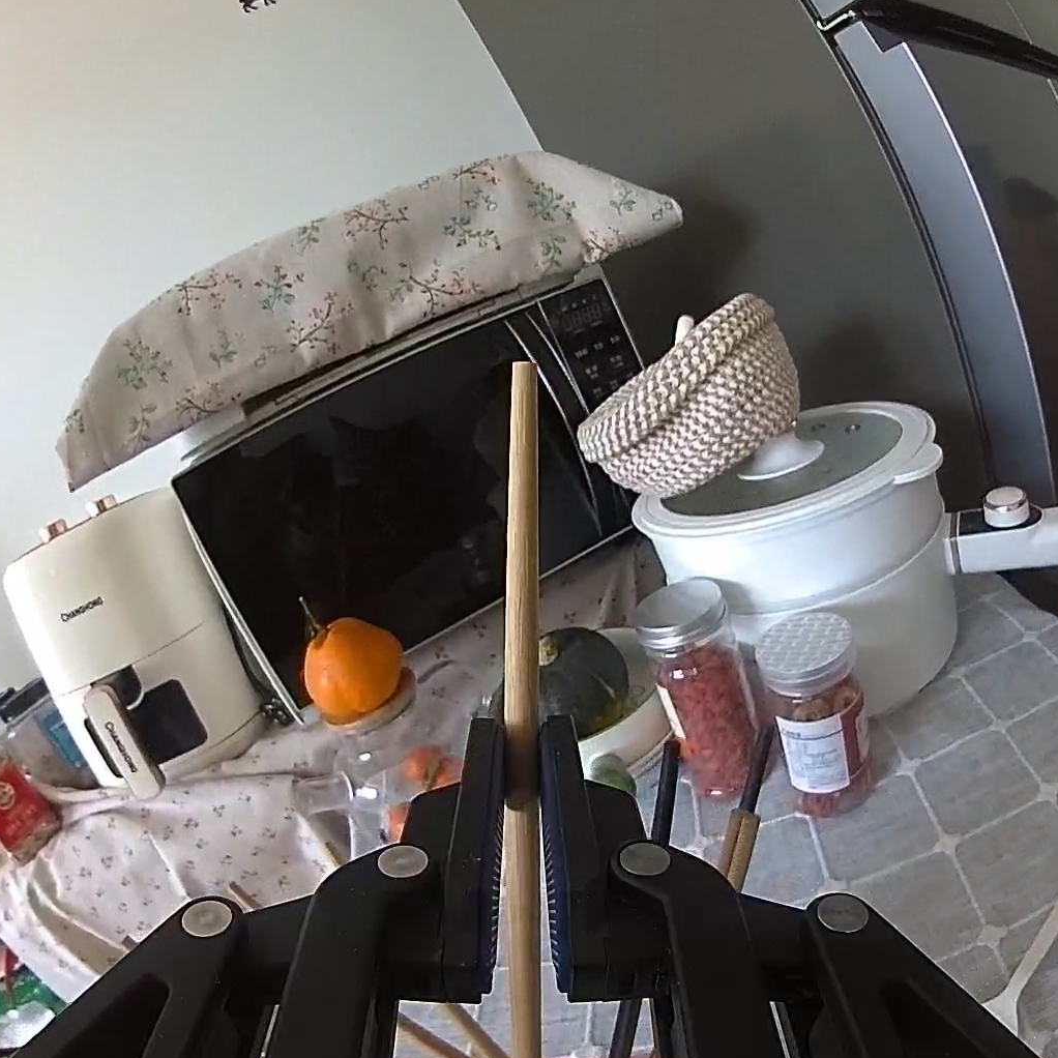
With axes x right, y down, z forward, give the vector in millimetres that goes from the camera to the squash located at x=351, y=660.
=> (-126, 63, 448)
